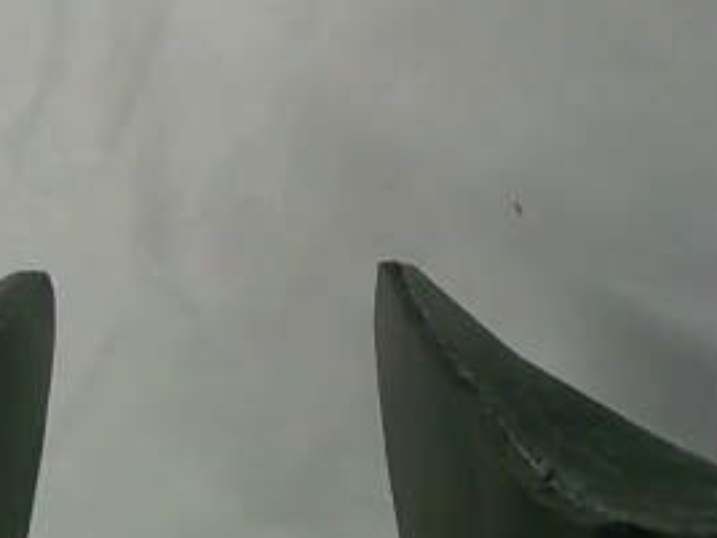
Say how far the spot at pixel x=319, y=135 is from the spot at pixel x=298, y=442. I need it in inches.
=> 2.7 in
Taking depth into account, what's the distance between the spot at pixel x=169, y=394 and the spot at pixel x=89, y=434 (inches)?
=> 1.1 in
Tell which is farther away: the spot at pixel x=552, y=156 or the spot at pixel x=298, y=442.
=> the spot at pixel x=298, y=442
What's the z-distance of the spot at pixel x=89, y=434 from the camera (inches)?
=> 10.2 in
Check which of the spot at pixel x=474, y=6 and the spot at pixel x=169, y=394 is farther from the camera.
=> the spot at pixel x=169, y=394
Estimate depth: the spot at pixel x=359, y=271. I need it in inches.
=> 8.6 in
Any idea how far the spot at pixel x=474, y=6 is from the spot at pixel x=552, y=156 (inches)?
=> 1.2 in
